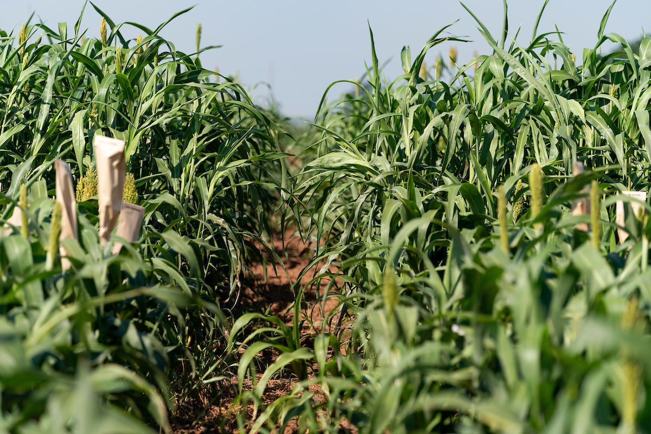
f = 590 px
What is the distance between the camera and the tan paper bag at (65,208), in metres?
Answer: Roughly 1.914m.
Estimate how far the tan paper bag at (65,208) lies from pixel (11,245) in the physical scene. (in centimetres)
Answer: Roughly 19.7cm.
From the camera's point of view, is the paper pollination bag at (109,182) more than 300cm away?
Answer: No.
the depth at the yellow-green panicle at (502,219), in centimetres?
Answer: Roughly 176.4cm.
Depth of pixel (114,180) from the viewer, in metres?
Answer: Roughly 2.008m.
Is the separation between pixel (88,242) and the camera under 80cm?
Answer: No.
